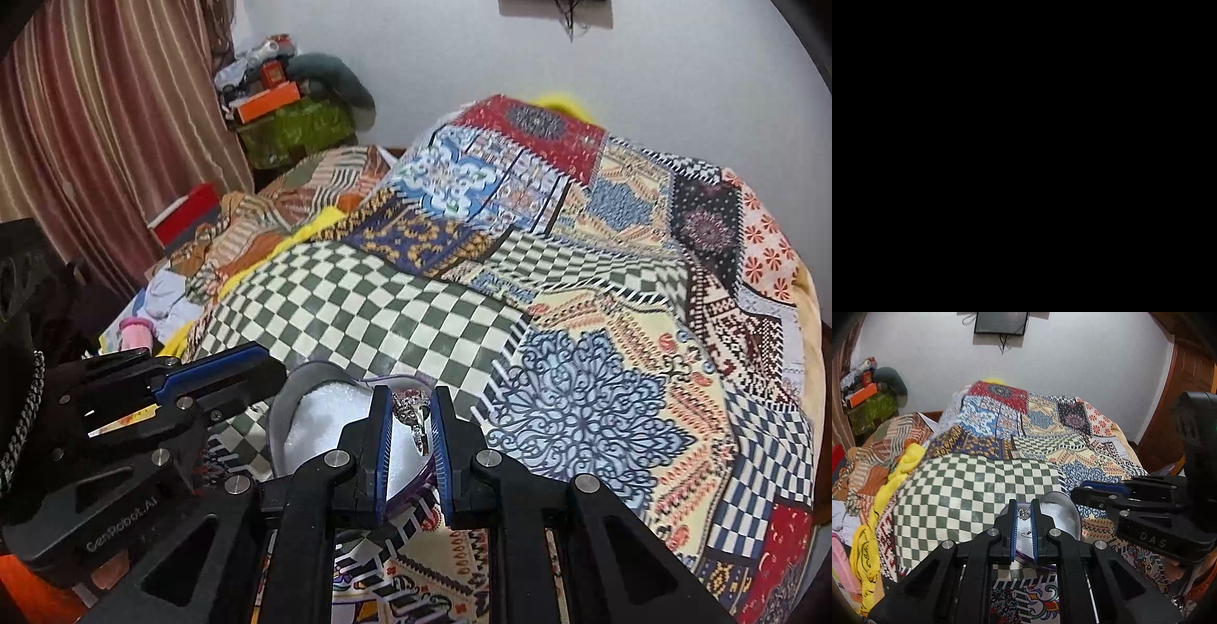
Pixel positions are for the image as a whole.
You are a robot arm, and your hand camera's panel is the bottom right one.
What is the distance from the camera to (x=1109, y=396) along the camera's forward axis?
1.312 meters

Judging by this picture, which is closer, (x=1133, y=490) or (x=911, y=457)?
(x=1133, y=490)

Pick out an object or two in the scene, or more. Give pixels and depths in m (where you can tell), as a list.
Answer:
- yellow cloth (897,478)
- grey box (1063,501): 0.185 m
- patchwork blanket (1048,425): 0.522 m

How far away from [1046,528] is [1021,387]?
1347mm

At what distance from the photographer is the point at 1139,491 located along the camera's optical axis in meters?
0.117

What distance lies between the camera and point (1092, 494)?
12.5 centimetres

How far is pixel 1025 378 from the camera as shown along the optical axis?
114.6 centimetres

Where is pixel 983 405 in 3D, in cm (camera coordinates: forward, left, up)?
(43.2, 13.2, 19.9)

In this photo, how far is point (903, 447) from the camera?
543mm

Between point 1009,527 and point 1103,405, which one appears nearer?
point 1009,527

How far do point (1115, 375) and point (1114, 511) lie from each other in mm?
1686

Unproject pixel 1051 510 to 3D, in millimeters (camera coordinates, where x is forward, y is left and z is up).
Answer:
(181, -33, -55)

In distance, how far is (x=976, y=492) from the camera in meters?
0.190

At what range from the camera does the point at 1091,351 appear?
95.5 centimetres

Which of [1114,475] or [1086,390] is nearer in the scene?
[1114,475]

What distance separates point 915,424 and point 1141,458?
2.435 metres

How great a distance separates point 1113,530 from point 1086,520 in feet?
0.153

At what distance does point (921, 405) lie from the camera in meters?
1.107
